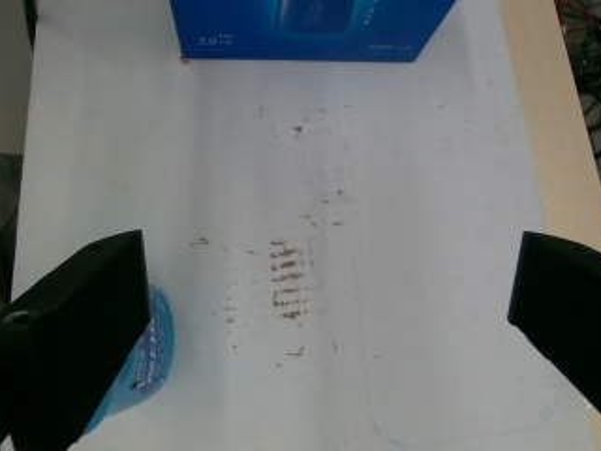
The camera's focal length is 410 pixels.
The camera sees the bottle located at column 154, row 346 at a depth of 281mm.
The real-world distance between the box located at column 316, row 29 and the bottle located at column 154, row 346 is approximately 307mm.
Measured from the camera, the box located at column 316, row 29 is 379mm away.
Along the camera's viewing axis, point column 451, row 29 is 457mm out.
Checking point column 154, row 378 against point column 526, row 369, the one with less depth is point column 154, row 378.
